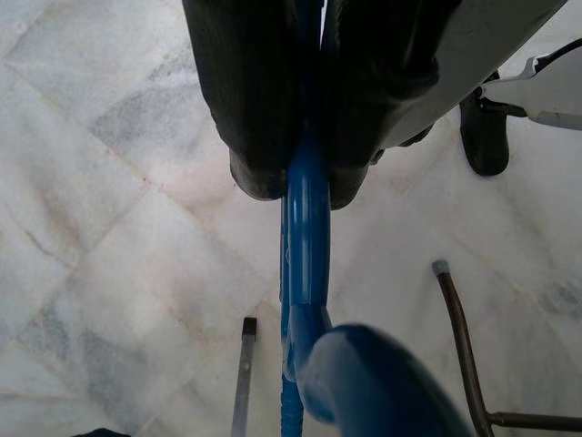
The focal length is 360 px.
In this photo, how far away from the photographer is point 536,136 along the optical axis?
61.5 centimetres

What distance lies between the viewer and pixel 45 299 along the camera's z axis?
0.61 meters

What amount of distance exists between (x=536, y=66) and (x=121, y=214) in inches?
25.00

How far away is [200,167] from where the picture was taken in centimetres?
60.8

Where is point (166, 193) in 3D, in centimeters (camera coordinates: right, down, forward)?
(-20.9, -5.1, 61.0)

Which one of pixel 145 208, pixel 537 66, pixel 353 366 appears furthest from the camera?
pixel 145 208

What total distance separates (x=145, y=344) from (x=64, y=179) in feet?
1.02

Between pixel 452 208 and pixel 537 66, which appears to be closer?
pixel 537 66

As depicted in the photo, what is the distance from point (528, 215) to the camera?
2.029 ft

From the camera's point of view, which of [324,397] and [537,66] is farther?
[537,66]

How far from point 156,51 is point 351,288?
20.15 inches

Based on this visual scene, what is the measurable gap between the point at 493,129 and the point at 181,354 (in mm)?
634

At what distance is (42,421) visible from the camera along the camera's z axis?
2.017ft

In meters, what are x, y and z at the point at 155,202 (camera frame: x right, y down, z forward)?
(-0.228, -0.036, 0.610)

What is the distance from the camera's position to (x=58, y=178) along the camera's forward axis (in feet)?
2.00

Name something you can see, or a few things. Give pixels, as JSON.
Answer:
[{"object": "blue hanger", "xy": [309, 274]}]

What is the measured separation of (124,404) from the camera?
0.62 m

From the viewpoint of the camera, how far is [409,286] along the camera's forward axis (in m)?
0.61
